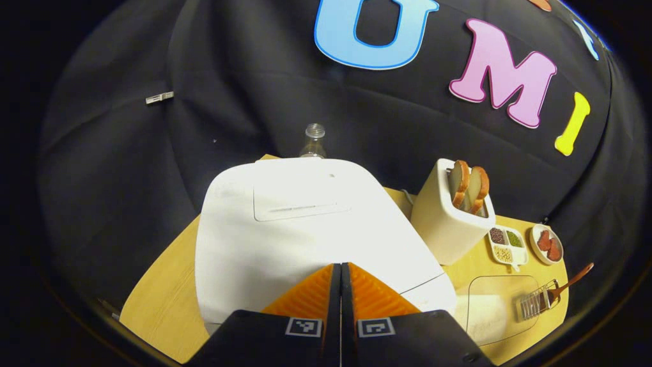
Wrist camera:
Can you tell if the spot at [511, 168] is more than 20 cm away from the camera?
yes
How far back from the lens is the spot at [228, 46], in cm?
43.2
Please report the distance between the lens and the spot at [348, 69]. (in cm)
43.6
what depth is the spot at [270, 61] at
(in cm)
45.0
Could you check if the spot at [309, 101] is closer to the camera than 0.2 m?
no
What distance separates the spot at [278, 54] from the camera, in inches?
17.2
